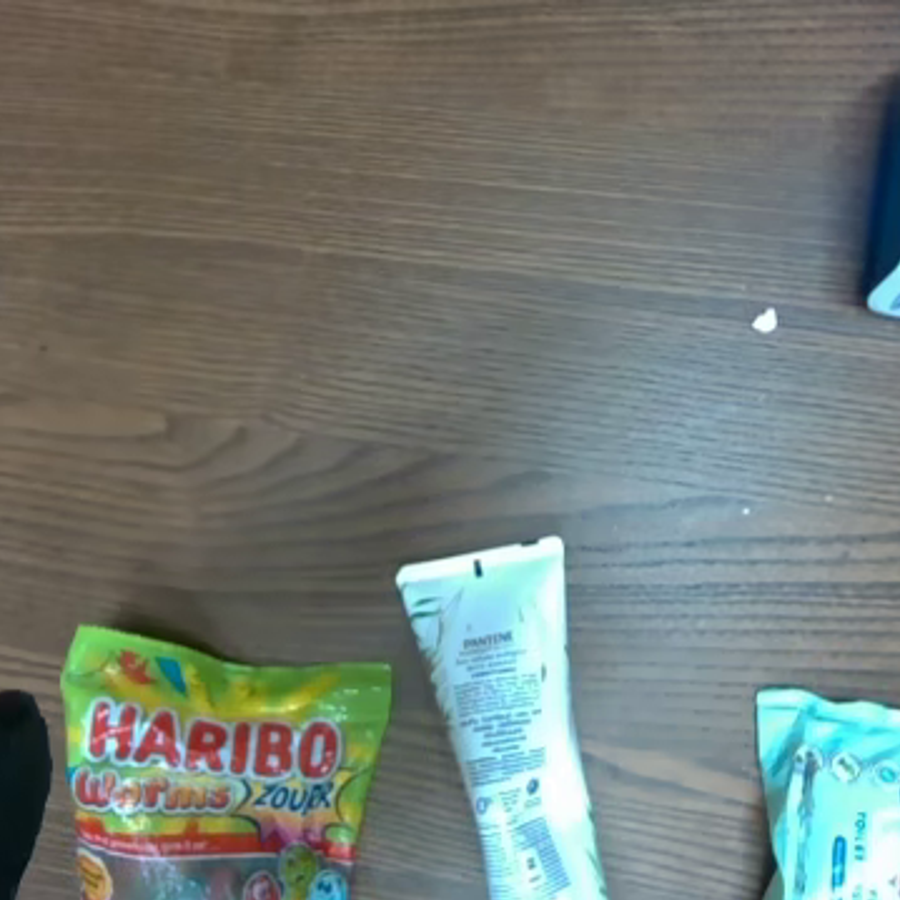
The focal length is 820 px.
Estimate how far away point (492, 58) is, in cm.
40.2
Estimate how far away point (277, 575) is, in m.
0.388
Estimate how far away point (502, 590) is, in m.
0.365
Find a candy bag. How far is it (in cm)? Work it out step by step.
Location: (219, 750)
Opposite edges: (68, 764), (374, 764)
Size in pixels = 374 - 68 = 306 px
Real size ~ 12.9 cm
Distance = focal length * real size / size in pixels = 820 * 12.9 / 306 = 34.6 cm
